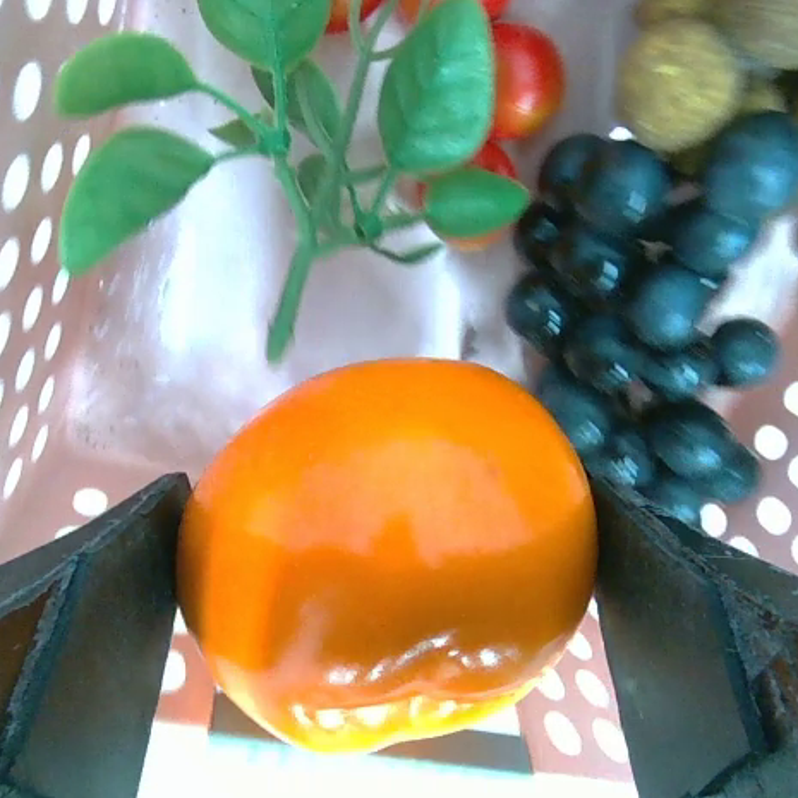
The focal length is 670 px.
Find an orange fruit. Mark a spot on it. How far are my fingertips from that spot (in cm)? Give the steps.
Where the fingertips would meet: at (390, 495), depth ≈ 14.9 cm
Orange fruit: at (386, 541), depth ≈ 10.2 cm
Forward = object depth - fingertip depth = 10.2 - 14.9 = -4.7 cm
Right of the fingertips ≈ -0.1 cm
Down from the fingertips ≈ 0.1 cm
Straight-line distance = √(forward² + right² + down²) = √((-4.7)² + (-0.1)² + 0.1²) = 4.7 cm
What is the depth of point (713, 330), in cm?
16.1
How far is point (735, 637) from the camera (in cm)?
8.3
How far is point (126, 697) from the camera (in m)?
0.110
